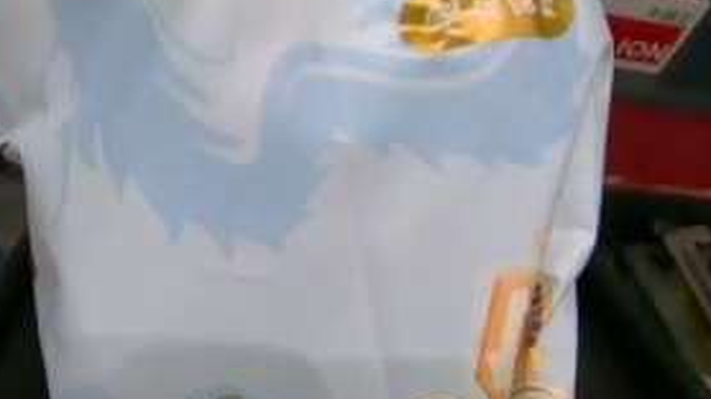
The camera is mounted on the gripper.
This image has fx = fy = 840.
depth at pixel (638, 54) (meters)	0.420
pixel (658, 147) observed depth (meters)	0.421
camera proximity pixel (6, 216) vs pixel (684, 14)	pixel (684, 14)
